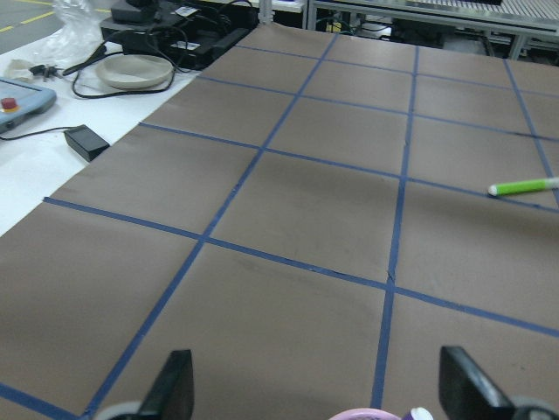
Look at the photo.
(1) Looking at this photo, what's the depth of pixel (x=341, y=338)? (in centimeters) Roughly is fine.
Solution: roughly 42 cm
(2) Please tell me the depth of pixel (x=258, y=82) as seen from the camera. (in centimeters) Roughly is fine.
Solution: roughly 92 cm
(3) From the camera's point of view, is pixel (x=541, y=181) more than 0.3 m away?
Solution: yes
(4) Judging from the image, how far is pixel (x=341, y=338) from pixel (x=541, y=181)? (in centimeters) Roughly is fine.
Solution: roughly 45 cm
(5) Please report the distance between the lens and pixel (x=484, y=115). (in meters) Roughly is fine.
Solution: roughly 0.85 m
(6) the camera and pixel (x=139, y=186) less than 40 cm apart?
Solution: no
